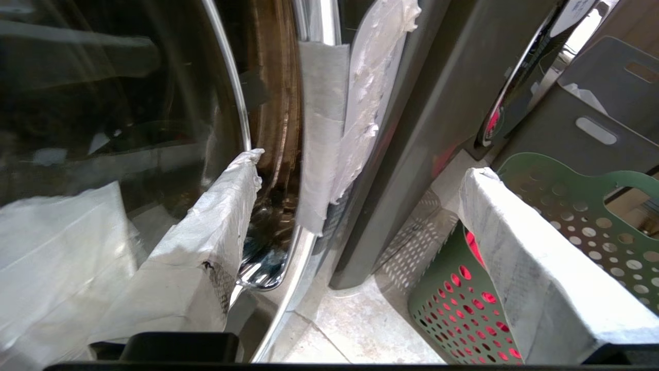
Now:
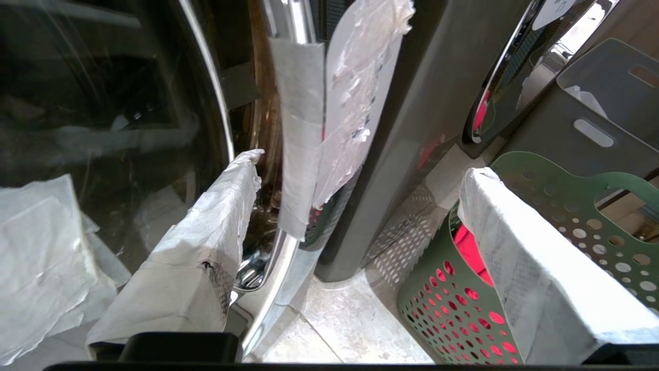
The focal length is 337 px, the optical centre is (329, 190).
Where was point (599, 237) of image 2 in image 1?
[608, 235]
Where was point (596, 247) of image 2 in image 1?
[606, 245]
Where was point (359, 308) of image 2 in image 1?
[371, 314]
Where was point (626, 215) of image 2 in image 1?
[629, 210]
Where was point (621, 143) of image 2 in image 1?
[623, 140]
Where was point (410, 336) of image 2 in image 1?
[422, 340]
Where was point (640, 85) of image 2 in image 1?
[636, 81]
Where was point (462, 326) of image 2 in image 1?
[478, 330]
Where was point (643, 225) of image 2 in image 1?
[646, 220]
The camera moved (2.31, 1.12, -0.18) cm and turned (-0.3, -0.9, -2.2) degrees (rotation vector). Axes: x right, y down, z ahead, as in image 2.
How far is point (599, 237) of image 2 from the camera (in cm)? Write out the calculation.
In image 1: (608, 235)
Lens distortion: small
Corrected for the turn = (608, 235) rotated by (0.3, 0.9, 2.2) degrees = (615, 245)
Shift in x = 615 - 599 = 16 px
Pixels from centre = 615 - 329 = 286 px
Depth = (focal length * move right - pixels from centre * move ahead) / shift = (337 * 2.31 - 286 * (-0.18)) / 16 = (778.47 - (-51.48)) / 16 = 829.95 / 16 = 51.9 cm
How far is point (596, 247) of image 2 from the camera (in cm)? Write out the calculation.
In image 1: (606, 245)
Lens distortion: small
Corrected for the turn = (606, 245) rotated by (0.3, 0.9, 2.2) degrees = (612, 255)
Shift in x = 612 - 596 = 16 px
Pixels from centre = 612 - 329 = 283 px
Depth = (focal length * move right - pixels from centre * move ahead) / shift = (337 * 2.31 - 283 * (-0.18)) / 16 = (778.47 - (-50.94)) / 16 = 829.41 / 16 = 51.8 cm
